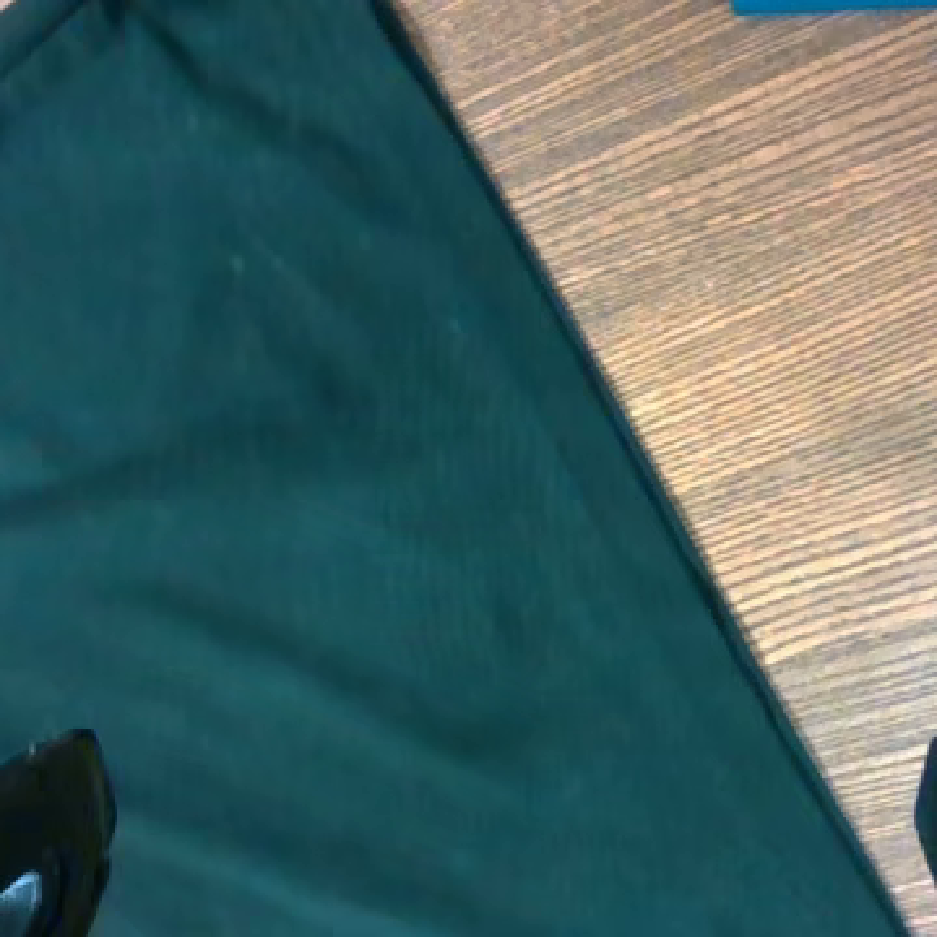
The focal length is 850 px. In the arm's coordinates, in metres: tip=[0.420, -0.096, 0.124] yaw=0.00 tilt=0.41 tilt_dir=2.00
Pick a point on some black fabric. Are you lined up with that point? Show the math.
Black fabric: pixel (186, 482)
Spot straight below the gripper: (623, 568)
Offset right in the image ≈ -0.131 m
Offset up in the image ≈ 0.020 m
Image right, in the arm's axes = (cos(yaw), sin(yaw)) = (cos(0.00), sin(0.00)) = (1.000, 0.000)
Image up, in the arm's axes = (-sin(yaw), cos(yaw)) = (0.000, 1.000)
Move = offset right × image right + offset up × image up = -0.131 × (1.000, 0.000) + 0.020 × (0.000, 1.000) = (-0.131, 0.020) m
Goal = tip + move = (0.420, -0.096) + (-0.131, 0.020) = (0.289, -0.076) m
Length of the move = √((-0.131)² + 0.020²) = 0.133 m
Lined up (within 0.02 m)? 0.133 ≥ 0.02, so no
